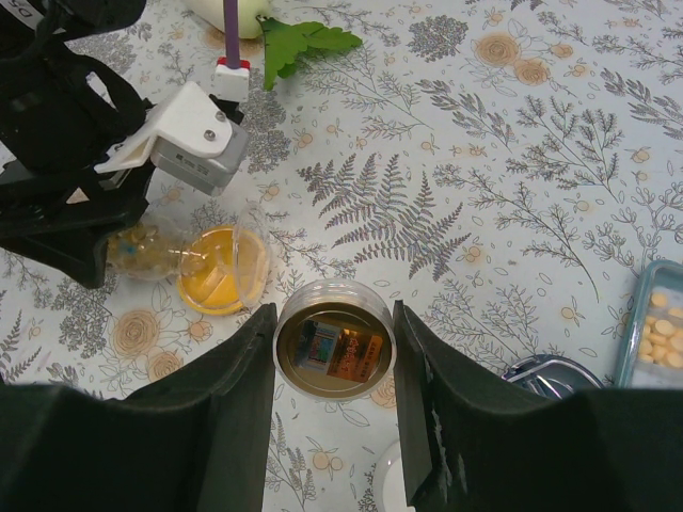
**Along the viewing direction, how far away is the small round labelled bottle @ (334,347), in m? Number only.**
0.132

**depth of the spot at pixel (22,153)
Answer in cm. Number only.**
22.6

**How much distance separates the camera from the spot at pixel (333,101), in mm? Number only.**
398

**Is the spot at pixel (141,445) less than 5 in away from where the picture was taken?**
Yep.

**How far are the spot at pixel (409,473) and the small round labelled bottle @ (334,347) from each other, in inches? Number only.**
1.6

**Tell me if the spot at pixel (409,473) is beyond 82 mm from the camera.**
Yep.

